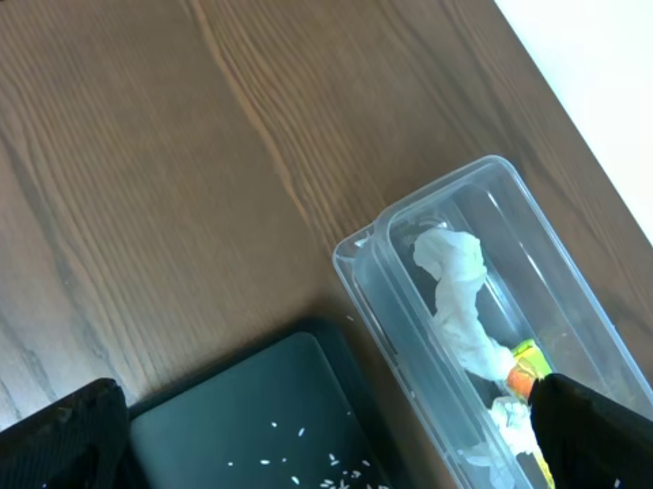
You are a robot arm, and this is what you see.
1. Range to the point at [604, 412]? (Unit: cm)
Somewhere near 7.2 cm.
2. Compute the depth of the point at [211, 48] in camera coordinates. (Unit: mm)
It's roughly 423 mm from the lens.
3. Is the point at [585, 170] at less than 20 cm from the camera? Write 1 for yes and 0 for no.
0
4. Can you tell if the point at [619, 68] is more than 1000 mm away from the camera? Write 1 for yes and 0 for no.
0
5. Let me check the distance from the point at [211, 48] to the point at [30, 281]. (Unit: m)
approx 0.262 m
